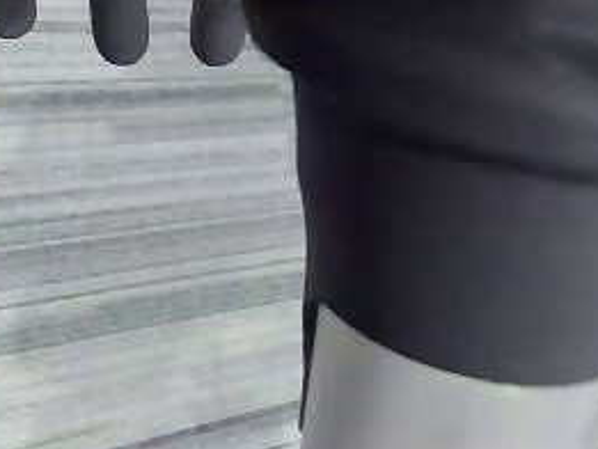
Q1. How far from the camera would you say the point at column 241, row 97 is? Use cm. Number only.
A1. 70.9

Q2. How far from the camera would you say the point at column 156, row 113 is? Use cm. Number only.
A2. 65.9

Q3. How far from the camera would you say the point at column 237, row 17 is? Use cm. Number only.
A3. 18.1

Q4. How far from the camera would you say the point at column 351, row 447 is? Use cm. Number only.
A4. 7.7

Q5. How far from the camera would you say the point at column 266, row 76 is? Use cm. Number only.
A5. 72.8

